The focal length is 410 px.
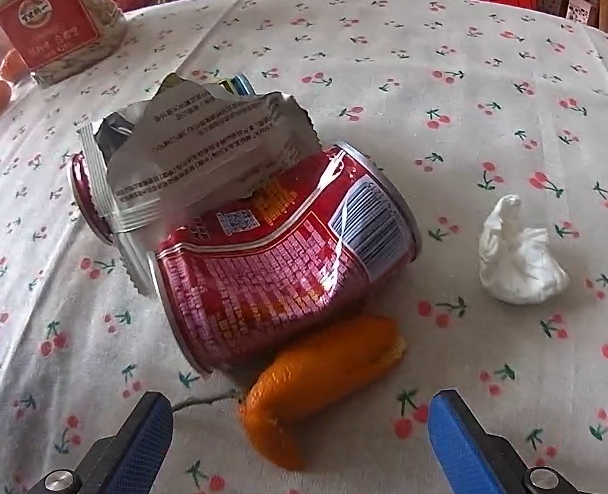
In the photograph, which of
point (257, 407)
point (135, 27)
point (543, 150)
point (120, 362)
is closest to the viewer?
point (257, 407)

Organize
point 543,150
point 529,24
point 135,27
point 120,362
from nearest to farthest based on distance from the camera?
1. point 120,362
2. point 543,150
3. point 529,24
4. point 135,27

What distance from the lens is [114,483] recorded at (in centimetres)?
6.7

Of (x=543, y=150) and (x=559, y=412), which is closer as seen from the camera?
(x=559, y=412)

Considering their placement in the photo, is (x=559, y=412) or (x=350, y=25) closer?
(x=559, y=412)

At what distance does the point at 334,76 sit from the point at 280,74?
1.37 inches

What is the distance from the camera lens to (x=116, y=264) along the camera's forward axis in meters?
0.182

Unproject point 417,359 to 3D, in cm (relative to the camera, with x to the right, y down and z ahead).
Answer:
(4.1, 4.0, 13.8)

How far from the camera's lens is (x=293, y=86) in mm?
236

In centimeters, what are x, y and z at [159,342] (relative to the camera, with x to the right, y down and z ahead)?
(-5.9, 3.8, 15.7)

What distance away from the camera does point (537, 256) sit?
135mm

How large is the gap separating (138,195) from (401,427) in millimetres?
126

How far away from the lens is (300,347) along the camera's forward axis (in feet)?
0.395

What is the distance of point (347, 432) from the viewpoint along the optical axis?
12.7 centimetres

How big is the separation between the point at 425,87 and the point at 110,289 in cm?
20.1

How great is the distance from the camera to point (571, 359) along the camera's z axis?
0.417 feet

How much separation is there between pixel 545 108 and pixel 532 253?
0.398 feet

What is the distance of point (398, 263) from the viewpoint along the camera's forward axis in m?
0.129

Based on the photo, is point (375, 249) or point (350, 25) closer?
point (375, 249)

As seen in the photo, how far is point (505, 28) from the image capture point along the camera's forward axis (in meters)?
0.255

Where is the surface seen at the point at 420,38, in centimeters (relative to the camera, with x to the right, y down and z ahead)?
(8.0, -14.8, 25.3)

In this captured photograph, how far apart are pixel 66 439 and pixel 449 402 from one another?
14.8 centimetres

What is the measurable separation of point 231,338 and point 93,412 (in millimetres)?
81
